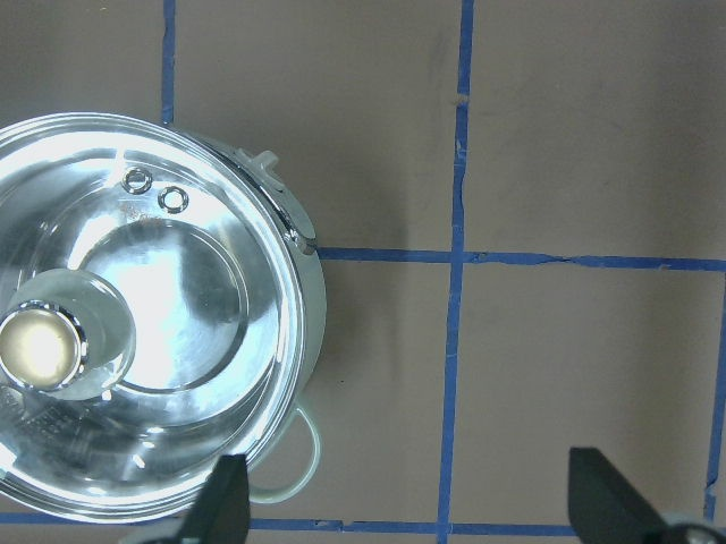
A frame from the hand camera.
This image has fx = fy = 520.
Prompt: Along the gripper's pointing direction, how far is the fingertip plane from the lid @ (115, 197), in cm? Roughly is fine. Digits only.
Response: 22

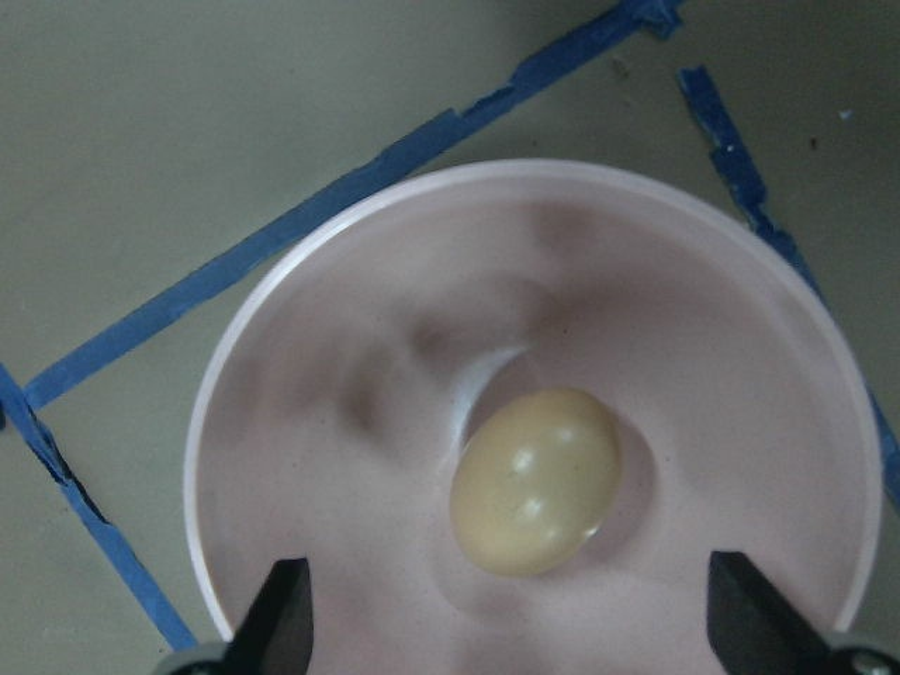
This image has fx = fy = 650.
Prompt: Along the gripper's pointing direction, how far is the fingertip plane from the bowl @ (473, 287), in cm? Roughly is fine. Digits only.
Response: 3

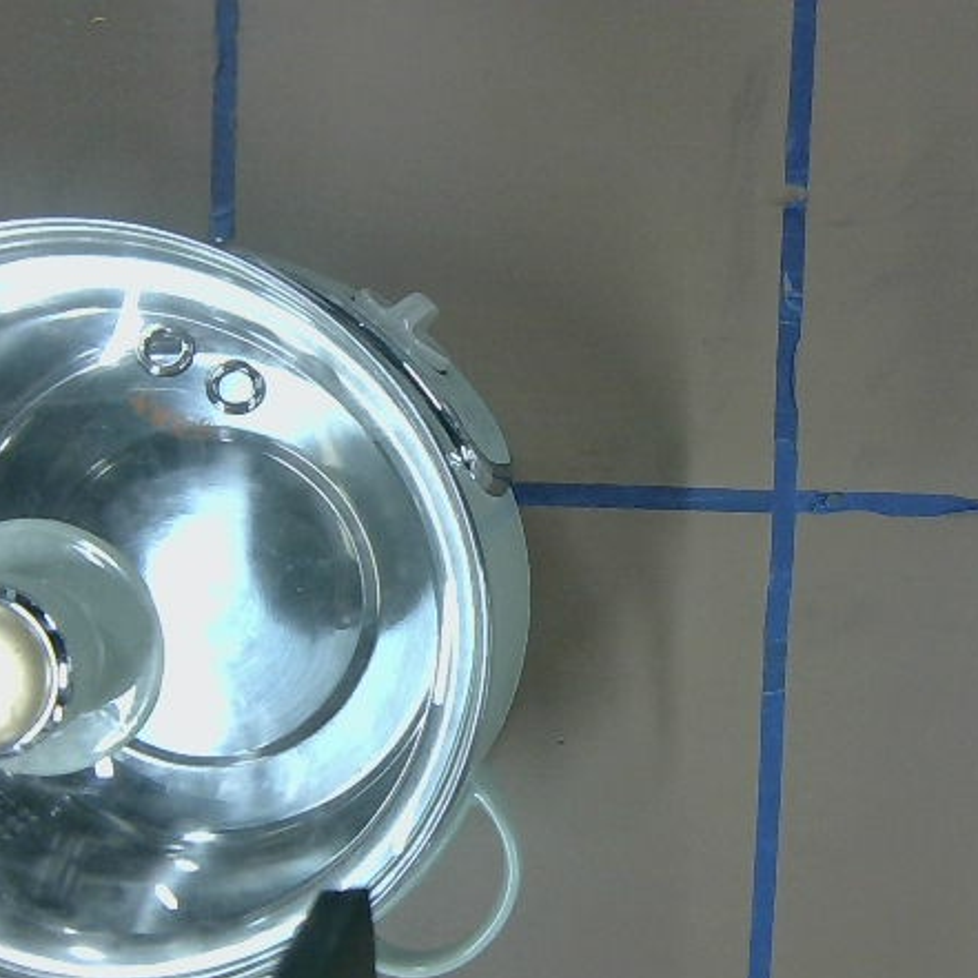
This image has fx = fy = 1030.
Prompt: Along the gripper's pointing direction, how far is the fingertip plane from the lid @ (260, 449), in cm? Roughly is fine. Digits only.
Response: 24

